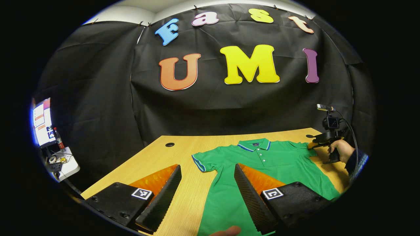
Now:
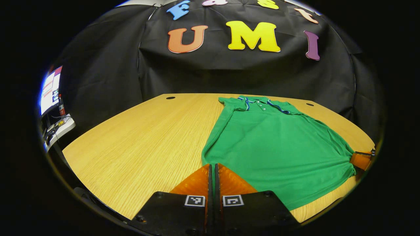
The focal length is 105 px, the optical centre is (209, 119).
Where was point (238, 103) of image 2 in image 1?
[237, 155]
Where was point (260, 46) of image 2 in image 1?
[258, 78]
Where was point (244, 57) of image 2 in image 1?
[243, 93]
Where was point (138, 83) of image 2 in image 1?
[135, 121]
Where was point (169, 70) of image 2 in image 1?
[165, 109]
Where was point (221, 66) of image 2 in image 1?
[219, 106]
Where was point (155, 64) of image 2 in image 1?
[150, 101]
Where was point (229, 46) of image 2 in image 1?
[226, 80]
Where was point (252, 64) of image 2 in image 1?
[251, 100]
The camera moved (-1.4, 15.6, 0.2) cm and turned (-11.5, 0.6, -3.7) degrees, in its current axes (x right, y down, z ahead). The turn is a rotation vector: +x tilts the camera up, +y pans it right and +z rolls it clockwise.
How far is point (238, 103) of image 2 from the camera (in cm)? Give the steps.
Match in image 1: (237, 155)
Lens distortion: too large to triangulate
Depth by eye ≈ 38.0 cm
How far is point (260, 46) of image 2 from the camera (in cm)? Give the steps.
Match in image 1: (258, 78)
Lens distortion: too large to triangulate
Depth by eye ≈ 43.0 cm
